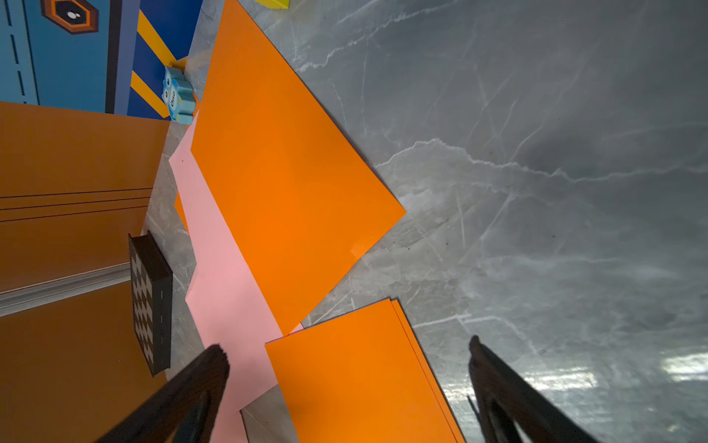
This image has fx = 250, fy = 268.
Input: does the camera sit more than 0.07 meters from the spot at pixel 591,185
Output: Yes
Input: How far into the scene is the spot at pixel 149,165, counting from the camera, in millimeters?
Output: Close to 507 millimeters.
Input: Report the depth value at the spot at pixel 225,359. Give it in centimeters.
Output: That's 9.8 centimeters.
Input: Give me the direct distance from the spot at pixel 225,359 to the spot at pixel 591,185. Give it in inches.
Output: ~6.8 inches
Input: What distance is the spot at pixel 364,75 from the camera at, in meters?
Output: Looks like 0.178 meters.
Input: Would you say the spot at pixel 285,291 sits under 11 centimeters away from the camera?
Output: No
